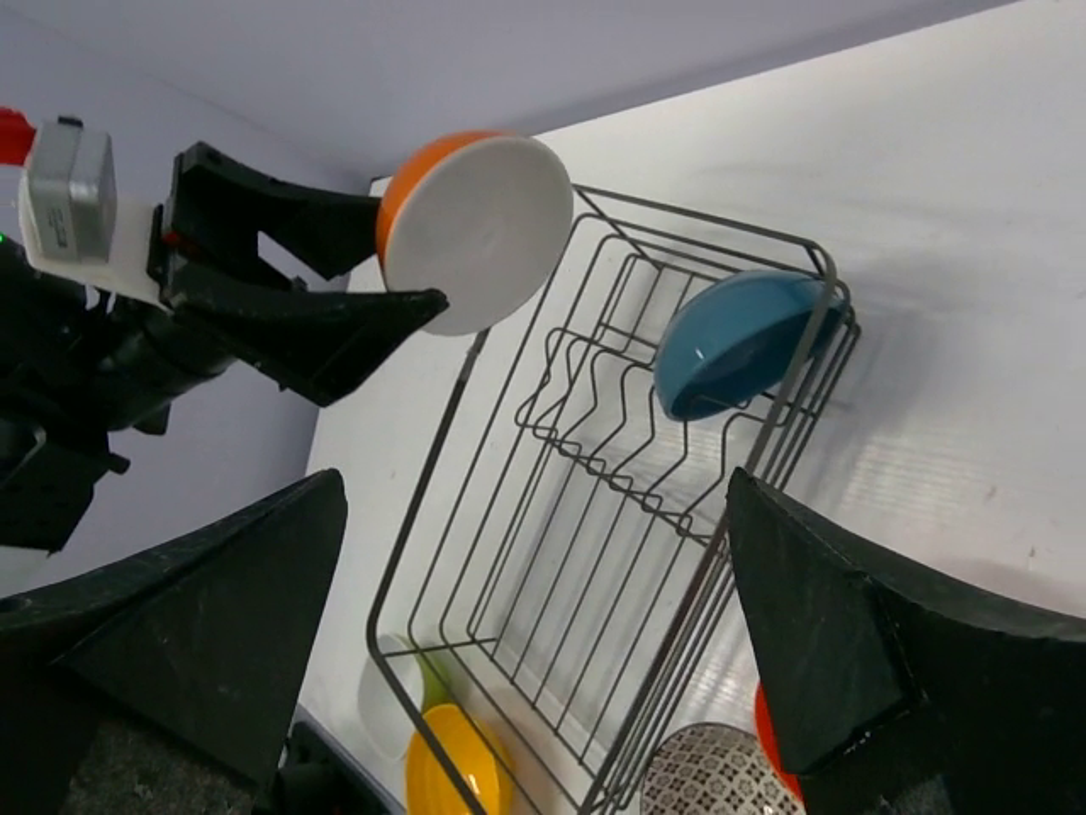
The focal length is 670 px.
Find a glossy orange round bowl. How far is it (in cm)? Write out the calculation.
Location: (477, 211)
Edges: (403, 289), (553, 151)
Apparent size = sqrt((553 - 403)^2 + (289 - 151)^2) = 204 px
Actual size: about 10.3 cm
Distance from the camera = focal length * actual size / apparent size = 670 * 10.3 / 204 = 33.8 cm
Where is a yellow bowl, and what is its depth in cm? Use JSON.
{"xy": [459, 739], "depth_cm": 56.6}
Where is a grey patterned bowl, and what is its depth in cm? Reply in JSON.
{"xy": [710, 768], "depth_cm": 39.4}
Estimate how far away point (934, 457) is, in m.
0.383
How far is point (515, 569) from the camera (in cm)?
60.1
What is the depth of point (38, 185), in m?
0.248
